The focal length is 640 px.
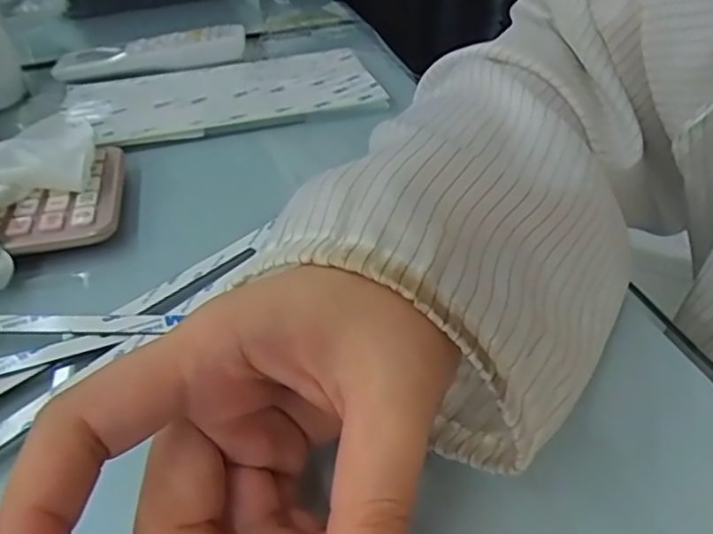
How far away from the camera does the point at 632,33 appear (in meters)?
0.282

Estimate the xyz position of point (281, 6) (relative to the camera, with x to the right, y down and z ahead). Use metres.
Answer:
(-0.079, -0.276, 0.674)

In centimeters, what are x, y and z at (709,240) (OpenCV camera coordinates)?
(18.3, -1.4, 33.1)

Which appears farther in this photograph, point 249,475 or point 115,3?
point 115,3

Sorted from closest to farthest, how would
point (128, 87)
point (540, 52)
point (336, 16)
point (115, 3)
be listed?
1. point (540, 52)
2. point (128, 87)
3. point (336, 16)
4. point (115, 3)

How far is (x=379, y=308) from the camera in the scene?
16.6 centimetres

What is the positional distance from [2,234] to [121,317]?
94 millimetres

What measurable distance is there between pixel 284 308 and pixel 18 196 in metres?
0.247

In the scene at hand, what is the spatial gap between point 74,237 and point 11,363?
0.085 metres

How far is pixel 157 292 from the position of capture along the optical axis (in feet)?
0.943

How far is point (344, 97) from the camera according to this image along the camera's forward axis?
46.2cm

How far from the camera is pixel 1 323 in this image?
10.66 inches

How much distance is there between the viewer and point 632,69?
0.964 feet

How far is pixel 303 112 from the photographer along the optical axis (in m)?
0.443

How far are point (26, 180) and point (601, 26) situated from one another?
0.302m

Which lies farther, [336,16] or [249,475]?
[336,16]

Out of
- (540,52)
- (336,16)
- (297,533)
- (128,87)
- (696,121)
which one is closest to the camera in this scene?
(297,533)

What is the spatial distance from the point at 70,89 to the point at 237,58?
0.449ft

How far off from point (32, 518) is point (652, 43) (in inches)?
11.25

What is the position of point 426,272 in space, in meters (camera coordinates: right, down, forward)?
(0.019, 0.002, 0.172)

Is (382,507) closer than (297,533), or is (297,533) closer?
(382,507)

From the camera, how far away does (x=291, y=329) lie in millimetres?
161

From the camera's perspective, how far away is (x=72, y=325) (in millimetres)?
267
